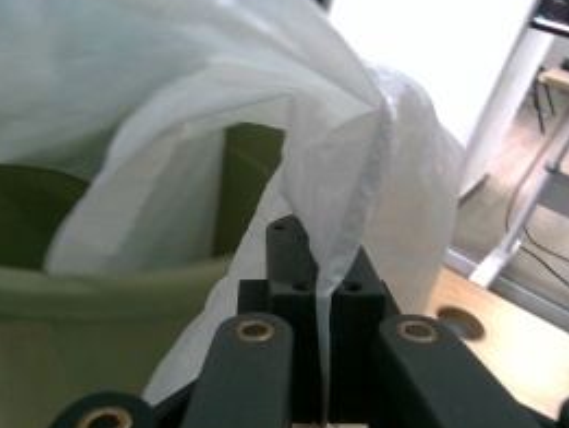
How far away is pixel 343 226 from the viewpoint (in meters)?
0.092

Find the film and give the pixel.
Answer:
(328,293)

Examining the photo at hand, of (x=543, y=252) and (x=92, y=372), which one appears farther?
(x=543, y=252)

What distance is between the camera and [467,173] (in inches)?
78.62

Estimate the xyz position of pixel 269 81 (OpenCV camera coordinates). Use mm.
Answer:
(-4, -30, 107)

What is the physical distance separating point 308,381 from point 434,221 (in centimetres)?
6.6

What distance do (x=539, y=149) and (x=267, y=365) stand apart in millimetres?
3663

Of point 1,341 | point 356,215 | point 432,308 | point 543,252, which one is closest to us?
point 356,215

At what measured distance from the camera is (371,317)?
0.078 meters

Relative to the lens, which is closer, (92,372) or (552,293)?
(92,372)

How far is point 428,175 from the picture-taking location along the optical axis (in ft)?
0.397

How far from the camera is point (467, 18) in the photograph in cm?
159.8

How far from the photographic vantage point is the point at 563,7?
4.958ft

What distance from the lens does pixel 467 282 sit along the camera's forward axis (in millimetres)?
549

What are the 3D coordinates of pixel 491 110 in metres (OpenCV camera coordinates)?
(0.756, -0.378, 1.772)

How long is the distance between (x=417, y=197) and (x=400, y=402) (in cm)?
6.7

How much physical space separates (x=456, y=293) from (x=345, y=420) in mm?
483

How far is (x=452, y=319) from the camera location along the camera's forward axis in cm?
49.6
